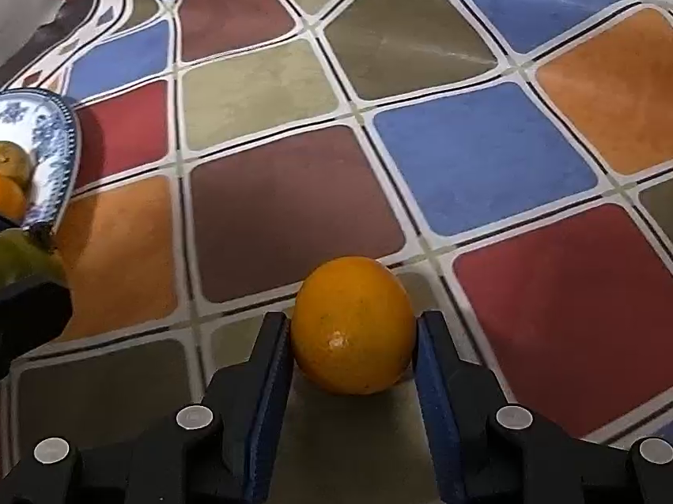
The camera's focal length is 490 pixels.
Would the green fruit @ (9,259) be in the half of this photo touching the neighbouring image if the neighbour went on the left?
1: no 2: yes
2
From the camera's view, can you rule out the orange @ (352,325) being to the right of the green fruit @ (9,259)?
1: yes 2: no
2
